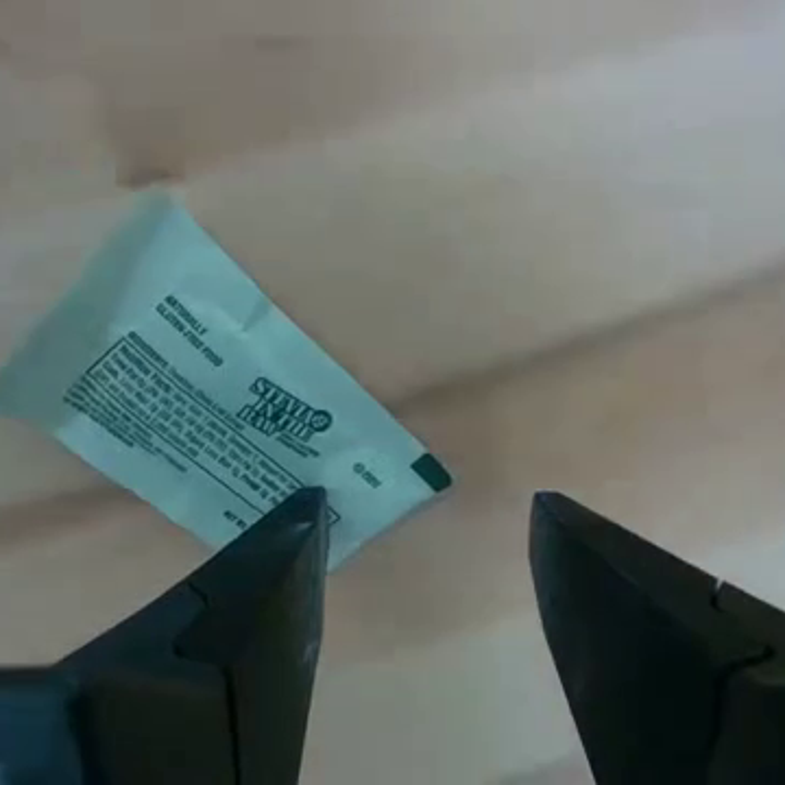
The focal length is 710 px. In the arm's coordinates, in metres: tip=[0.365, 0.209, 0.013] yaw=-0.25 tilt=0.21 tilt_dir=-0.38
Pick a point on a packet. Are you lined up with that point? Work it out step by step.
Packet: pixel (168, 373)
Going straight down, the gripper lands at: (428, 518)
Gap right in the picture: about -0.037 m
Gap up in the picture: about 0.028 m
Picture right, in the arm's axes = (cos(yaw), sin(yaw)) = (cos(-0.25), sin(-0.25)) = (0.969, -0.247)
Picture up, in the arm's axes = (-sin(yaw), cos(yaw)) = (0.247, 0.969)
Move = gap right * picture right + gap up * picture up = -0.037 * (0.969, -0.247) + 0.028 * (0.247, 0.969) = (-0.029, 0.036) m
New position = tip + move = (0.365, 0.209) + (-0.029, 0.036) = (0.336, 0.245) m
Length of the move = sqrt((-0.029)^2 + 0.036^2) = 0.046 m
Lined up (within 0.02 m)? 0.046 >= 0.02, so no
